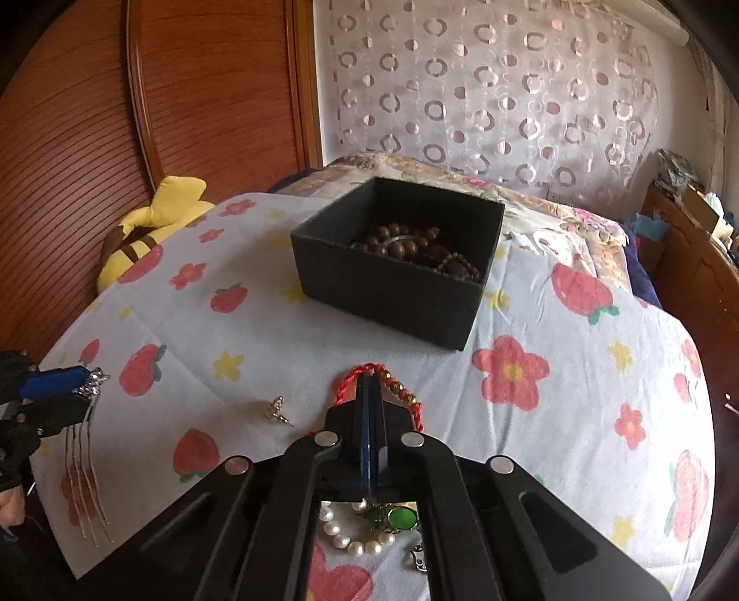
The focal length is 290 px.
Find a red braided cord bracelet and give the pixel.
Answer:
(402, 394)

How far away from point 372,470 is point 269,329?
0.149 m

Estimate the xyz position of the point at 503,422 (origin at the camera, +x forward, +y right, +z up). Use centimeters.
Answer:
(14.3, 7.8, -6.4)

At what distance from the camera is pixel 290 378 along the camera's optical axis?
0.170 m

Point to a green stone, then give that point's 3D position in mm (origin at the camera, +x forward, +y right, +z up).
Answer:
(402, 517), at (102, 15, -92)

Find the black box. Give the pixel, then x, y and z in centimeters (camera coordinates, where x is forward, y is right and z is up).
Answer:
[397,272], at (15.8, 1.6, 2.2)

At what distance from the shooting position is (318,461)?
71 millimetres

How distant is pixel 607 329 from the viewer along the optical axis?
184 mm

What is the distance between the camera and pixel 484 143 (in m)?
1.536

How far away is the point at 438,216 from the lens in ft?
0.800

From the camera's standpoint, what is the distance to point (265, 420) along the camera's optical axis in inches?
5.89

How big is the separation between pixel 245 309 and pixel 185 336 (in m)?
0.056

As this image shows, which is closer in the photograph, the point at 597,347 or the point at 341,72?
the point at 597,347

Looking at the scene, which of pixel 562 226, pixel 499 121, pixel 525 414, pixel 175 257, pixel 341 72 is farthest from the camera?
pixel 341 72

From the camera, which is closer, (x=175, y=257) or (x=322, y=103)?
(x=175, y=257)

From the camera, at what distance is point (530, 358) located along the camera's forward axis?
0.172 meters

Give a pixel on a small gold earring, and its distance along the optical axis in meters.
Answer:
[278, 411], 0.149 meters

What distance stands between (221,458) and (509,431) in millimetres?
165

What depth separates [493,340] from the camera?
0.185 metres

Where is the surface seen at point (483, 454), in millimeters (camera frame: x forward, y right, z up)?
(131, 62, -77)

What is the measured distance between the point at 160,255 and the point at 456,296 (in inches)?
13.78
